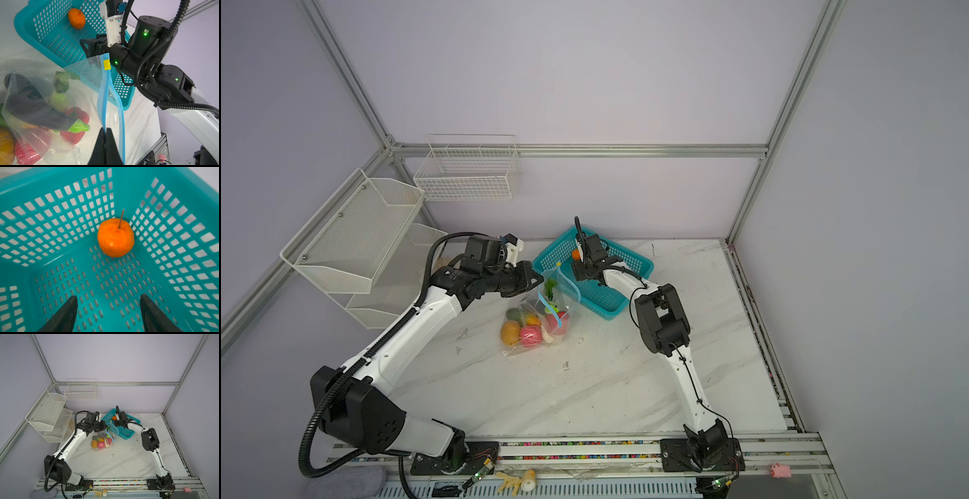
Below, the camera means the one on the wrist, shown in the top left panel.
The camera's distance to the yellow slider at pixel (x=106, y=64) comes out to 13.6 centimetres.
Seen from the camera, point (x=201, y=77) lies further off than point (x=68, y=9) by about 24.8 centimetres.
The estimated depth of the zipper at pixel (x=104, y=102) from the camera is 10.0 centimetres.
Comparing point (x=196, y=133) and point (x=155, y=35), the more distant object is point (x=196, y=133).
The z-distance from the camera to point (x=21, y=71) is 23.1 centimetres.
